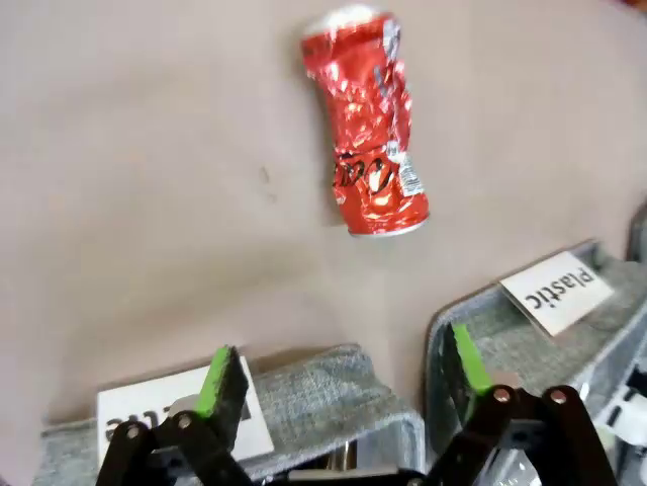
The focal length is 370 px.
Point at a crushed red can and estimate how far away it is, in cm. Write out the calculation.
Position in the image: (369, 122)
Edges: (331, 127), (411, 114)
Size in the image = √((411 − 331)² + (127 − 114)²) = 81 px
Physical size ≈ 4.5 cm
Distance from the camera = focal length × physical size / size in the image = 370 × 4.5 / 81 = 20.6 cm
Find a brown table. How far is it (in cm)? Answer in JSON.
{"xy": [153, 152], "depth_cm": 18.6}
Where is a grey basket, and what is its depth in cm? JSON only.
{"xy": [314, 380], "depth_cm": 23.3}
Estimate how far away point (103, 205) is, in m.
0.18
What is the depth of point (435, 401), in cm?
30.7
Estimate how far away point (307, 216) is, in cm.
23.0
